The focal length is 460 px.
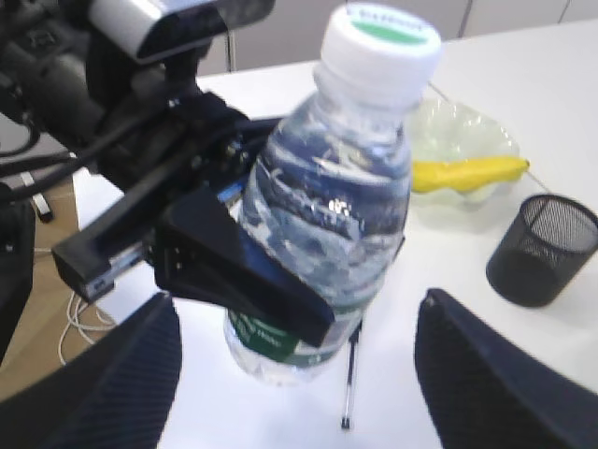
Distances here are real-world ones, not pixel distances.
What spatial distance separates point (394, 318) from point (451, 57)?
0.63 meters

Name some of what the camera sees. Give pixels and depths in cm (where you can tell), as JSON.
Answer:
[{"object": "clear plate", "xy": [467, 132]}, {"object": "bottle", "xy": [328, 196], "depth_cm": 18.7}, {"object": "banana", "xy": [467, 173], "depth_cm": 59.7}, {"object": "black mesh pen holder", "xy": [542, 248]}]

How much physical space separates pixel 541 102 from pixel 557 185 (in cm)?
22.5

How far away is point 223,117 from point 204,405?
288mm

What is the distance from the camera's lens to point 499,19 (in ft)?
5.33

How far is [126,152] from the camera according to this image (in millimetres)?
241

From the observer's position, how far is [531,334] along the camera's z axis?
489 millimetres

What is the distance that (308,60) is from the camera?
1581 millimetres

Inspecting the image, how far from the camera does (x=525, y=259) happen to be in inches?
18.69

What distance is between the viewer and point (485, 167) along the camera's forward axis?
59.1 cm

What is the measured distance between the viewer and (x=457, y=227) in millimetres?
592

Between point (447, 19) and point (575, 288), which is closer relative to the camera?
point (575, 288)

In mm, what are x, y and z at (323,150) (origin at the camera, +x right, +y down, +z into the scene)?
(9, -23, 188)

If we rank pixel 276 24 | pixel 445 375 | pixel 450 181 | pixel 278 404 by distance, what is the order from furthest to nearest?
1. pixel 276 24
2. pixel 450 181
3. pixel 278 404
4. pixel 445 375

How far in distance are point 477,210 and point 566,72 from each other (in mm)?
475

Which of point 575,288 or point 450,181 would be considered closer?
point 575,288

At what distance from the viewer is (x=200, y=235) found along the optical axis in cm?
19.8

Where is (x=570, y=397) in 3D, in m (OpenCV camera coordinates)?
(0.042, 0.030, 0.072)
